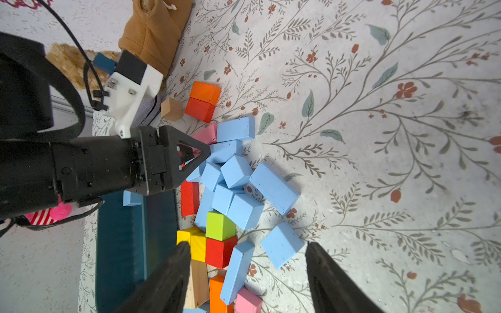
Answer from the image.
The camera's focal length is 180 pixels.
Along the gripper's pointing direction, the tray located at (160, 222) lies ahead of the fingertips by 13 centimetres.
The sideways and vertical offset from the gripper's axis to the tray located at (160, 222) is 13 centimetres left and 11 centimetres down.
